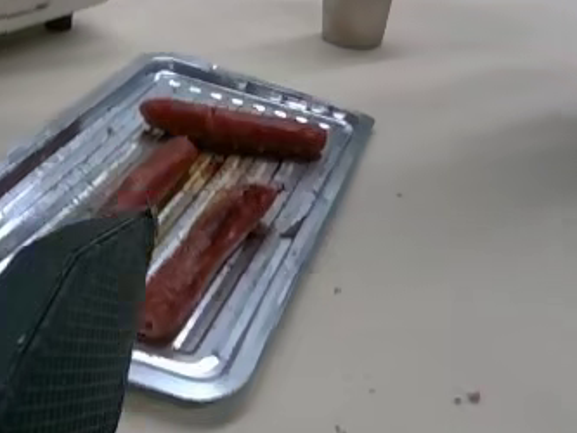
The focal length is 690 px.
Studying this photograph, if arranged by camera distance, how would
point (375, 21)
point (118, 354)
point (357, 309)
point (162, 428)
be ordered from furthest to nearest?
point (375, 21), point (357, 309), point (162, 428), point (118, 354)

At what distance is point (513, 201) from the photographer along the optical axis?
0.32m

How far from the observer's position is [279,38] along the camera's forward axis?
49.0cm

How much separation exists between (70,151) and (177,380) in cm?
15.2

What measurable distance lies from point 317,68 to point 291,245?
208 millimetres

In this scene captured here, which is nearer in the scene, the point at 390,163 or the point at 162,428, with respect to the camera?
the point at 162,428

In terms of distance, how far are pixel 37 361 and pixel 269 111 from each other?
1.052ft

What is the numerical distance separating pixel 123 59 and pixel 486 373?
0.30m

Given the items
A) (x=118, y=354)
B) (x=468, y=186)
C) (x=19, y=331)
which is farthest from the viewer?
(x=468, y=186)

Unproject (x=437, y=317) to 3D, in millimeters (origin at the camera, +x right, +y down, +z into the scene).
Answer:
(53, 36, 242)

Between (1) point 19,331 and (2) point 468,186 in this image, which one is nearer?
(1) point 19,331

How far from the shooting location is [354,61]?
18.49 inches

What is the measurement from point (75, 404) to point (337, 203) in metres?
0.24

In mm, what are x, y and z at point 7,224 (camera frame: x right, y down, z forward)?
(-106, 3, 265)

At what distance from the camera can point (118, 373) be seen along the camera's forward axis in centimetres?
8.9

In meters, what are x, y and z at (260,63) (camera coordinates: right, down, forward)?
(-0.018, -0.100, 0.445)

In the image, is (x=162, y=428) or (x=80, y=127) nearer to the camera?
(x=162, y=428)

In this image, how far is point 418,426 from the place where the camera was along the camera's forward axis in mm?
201

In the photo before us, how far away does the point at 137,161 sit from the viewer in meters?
0.32

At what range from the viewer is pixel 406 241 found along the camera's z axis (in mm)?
283

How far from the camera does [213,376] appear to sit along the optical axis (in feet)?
0.69

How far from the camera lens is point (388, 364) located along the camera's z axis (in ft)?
0.72
